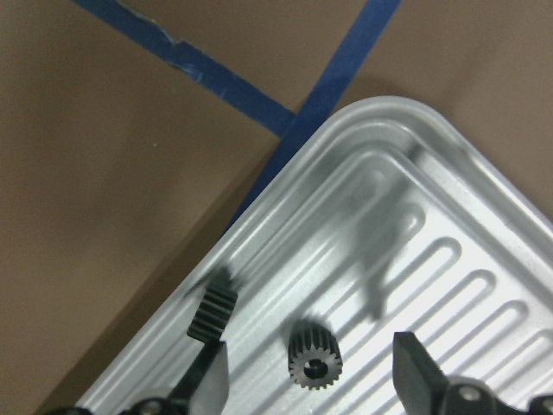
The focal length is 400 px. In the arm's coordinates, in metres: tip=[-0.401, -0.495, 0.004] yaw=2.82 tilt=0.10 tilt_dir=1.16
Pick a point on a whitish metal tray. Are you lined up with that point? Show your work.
Whitish metal tray: at (450, 173)
Going straight down, the gripper lands at: (307, 352)
Offset right in the image ≈ 0.053 m
Offset up in the image ≈ 0.070 m
Image right, in the arm's axes = (cos(yaw), sin(yaw)) = (cos(2.82), sin(2.82)) = (-0.949, 0.316)
Image up, in the arm's axes = (-sin(yaw), cos(yaw)) = (-0.316, -0.949)
Move = offset right × image right + offset up × image up = 0.053 × (-0.949, 0.316) + 0.070 × (-0.316, -0.949) = (-0.072, -0.050) m
Target = tip + move = (-0.401, -0.495) + (-0.072, -0.050) = (-0.473, -0.545) m
Length of the move = √((-0.072)² + (-0.050)²) = 0.088 m
Lined up (within 0.02 m)? 0.088 ≥ 0.02, so no
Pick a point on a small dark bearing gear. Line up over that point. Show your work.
Small dark bearing gear: at (316, 367)
Going straight down, the gripper lands at: (307, 352)
Offset right in the image ≈ 0.003 m
Offset up in the image ≈ -0.006 m
Image right, in the arm's axes = (cos(yaw), sin(yaw)) = (cos(2.82), sin(2.82)) = (-0.949, 0.316)
Image up, in the arm's axes = (-sin(yaw), cos(yaw)) = (-0.316, -0.949)
Move = offset right × image right + offset up × image up = 0.003 × (-0.949, 0.316) + (-0.006) × (-0.316, -0.949) = (-0.001, 0.007) m
Target = tip + move = (-0.401, -0.495) + (-0.001, 0.007) = (-0.402, -0.488) m
Length of the move = √((-0.001)² + 0.007²) = 0.007 m
Lined up to begin with (within 0.02 m)? 0.007 < 0.02, so yes
